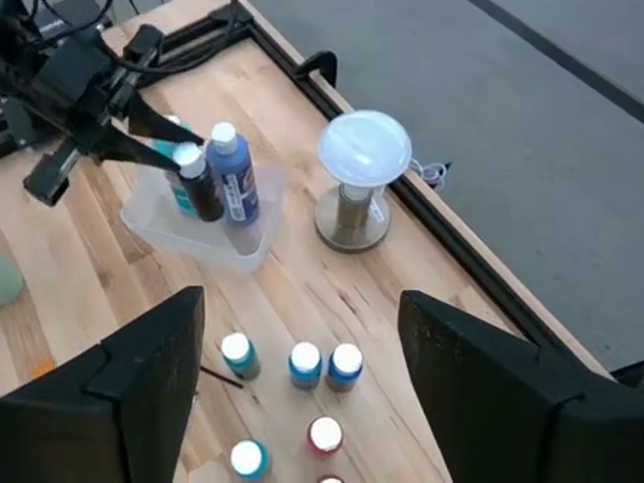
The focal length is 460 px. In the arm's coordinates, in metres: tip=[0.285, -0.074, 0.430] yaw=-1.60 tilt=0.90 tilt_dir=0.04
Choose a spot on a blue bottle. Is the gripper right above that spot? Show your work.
Blue bottle: at (229, 169)
Spot straight below the gripper: (308, 459)
Error right in the picture ≈ -0.075 m
Error up in the picture ≈ 0.282 m
Picture right, in the arm's axes = (cos(yaw), sin(yaw)) = (cos(-1.60), sin(-1.60)) = (-0.029, -1.000)
Picture up, in the arm's axes = (-sin(yaw), cos(yaw)) = (1.000, -0.029)
Move = error right × picture right + error up × picture up = -0.075 × (-0.029, -1.000) + 0.282 × (1.000, -0.029) = (0.284, 0.067) m
New position = tip + move = (0.285, -0.074) + (0.284, 0.067) = (0.569, -0.007) m
Distance to move = √(0.284² + 0.067²) = 0.292 m
Lined up (within 0.02 m)? 0.292 ≥ 0.02, so no
